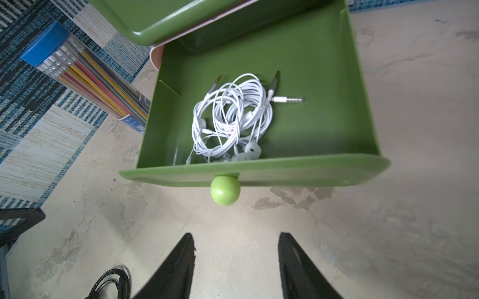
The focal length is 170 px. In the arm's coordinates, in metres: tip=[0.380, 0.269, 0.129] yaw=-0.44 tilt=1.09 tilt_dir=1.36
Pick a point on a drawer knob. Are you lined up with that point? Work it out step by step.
Drawer knob: at (225, 190)
Where the gripper would land if it went straight down: (279, 255)
Gap right in the image ≈ -0.016 m
Gap up in the image ≈ 0.036 m
Image right, in the arm's axes = (cos(yaw), sin(yaw)) = (cos(-0.44), sin(-0.44)) = (0.905, -0.426)
Image up, in the arm's axes = (-sin(yaw), cos(yaw)) = (0.426, 0.905)
Move = gap right × image right + gap up × image up = -0.016 × (0.905, -0.426) + 0.036 × (0.426, 0.905) = (0.001, 0.039) m
Goal = tip + move = (0.380, 0.269) + (0.001, 0.039) = (0.381, 0.308) m
Distance to move = √(0.001² + 0.039²) = 0.039 m
Lined up (within 0.02 m)? 0.039 ≥ 0.02, so no
